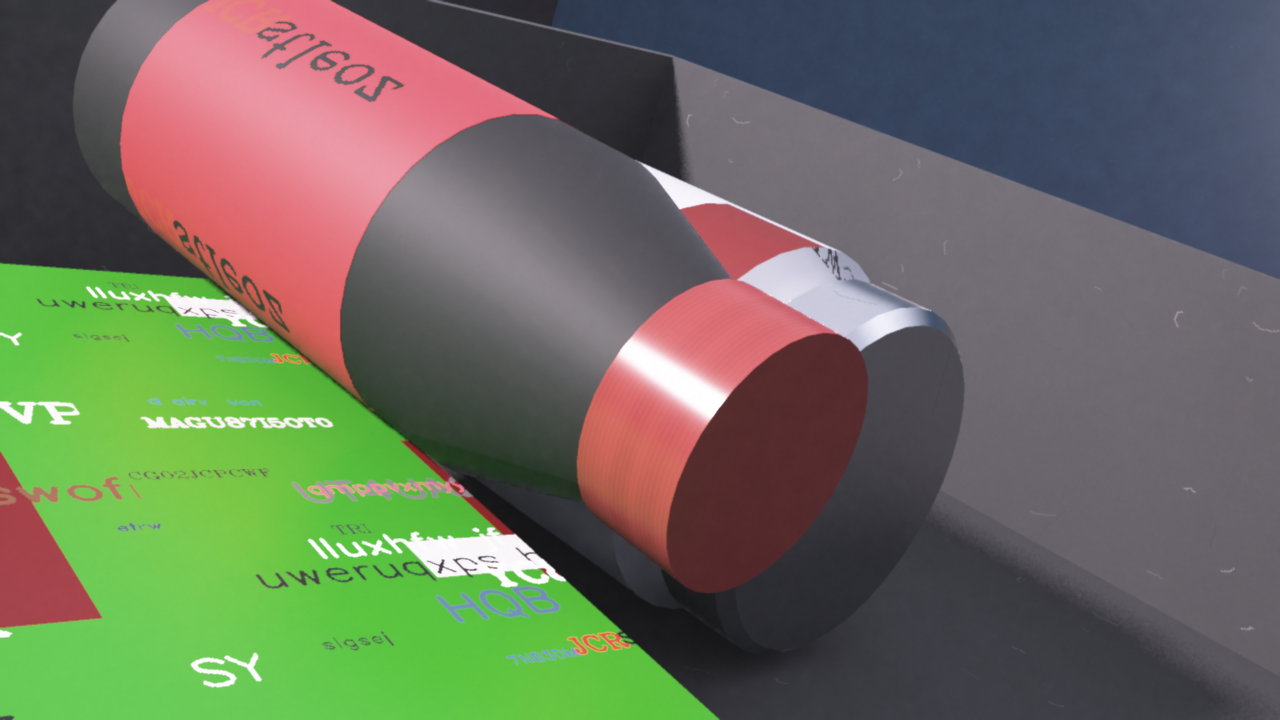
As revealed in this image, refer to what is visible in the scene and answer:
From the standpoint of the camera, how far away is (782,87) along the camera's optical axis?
13.243 ft

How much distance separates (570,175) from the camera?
0.143 metres

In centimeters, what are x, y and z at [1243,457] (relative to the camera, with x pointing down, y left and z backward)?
(2.0, -12.2, -27.0)

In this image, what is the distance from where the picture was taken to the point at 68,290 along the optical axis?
0.562 feet

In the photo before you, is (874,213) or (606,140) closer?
(874,213)

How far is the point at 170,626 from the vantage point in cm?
10.8

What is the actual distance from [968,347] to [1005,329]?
1.0cm

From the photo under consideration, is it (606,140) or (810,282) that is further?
(606,140)

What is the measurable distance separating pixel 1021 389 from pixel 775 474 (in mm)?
179

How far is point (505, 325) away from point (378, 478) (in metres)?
0.024

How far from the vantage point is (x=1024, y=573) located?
0.914 ft

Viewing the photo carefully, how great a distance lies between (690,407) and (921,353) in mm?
79

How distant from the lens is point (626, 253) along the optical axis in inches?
5.44

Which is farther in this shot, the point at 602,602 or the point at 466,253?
the point at 602,602

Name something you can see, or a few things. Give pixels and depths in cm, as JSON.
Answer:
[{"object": "bottle", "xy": [475, 273], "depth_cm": 13.8}]

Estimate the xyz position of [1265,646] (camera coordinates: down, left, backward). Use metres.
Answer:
(0.057, -0.125, -0.268)

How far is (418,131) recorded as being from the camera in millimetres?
150

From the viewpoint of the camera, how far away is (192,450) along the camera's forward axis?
5.45 inches
